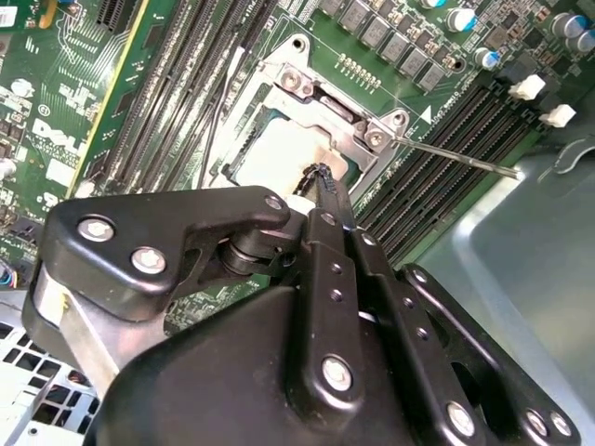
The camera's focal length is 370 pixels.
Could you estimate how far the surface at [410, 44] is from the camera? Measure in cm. It's roughly 15.4 centimetres from the lens.
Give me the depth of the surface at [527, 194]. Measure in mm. It's about 174 millimetres away.
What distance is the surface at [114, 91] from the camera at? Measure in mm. Close to 136 millimetres.
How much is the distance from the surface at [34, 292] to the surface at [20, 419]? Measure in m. Close to 0.203 metres.
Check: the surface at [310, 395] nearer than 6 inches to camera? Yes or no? yes
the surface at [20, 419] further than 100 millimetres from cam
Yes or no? yes
